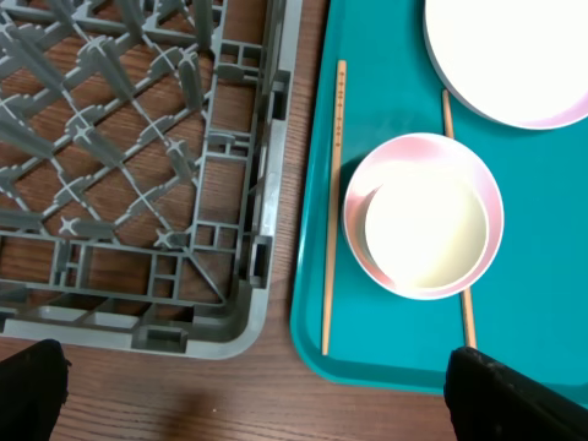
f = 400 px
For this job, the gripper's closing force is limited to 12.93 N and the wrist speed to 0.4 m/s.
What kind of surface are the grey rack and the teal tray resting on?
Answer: A brown wooden surface
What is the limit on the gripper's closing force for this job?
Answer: 12.93 N
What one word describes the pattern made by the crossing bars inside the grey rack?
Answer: Lattice
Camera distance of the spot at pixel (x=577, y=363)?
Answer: ~0.365 m
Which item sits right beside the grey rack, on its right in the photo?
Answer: The teal tray is next to the grey rack.
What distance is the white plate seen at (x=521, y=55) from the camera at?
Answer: ~0.364 m
